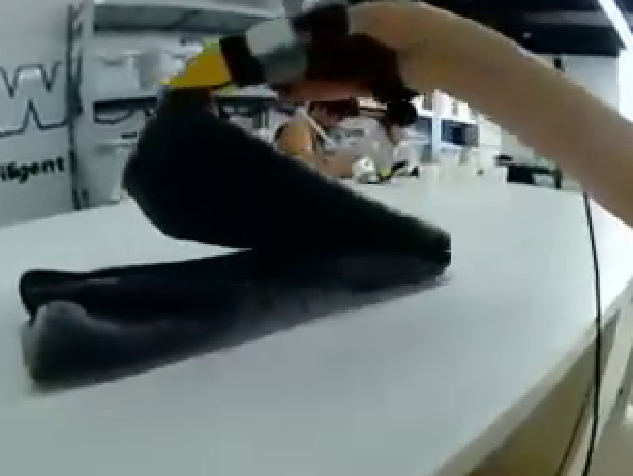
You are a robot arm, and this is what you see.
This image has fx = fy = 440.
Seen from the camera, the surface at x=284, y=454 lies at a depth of 7 in.
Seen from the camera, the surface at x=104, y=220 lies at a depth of 37 in.
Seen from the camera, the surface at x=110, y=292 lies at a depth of 11 in.
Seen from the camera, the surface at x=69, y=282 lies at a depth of 12 in.
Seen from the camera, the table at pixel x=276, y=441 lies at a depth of 7 in.
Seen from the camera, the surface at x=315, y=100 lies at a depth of 13 in.
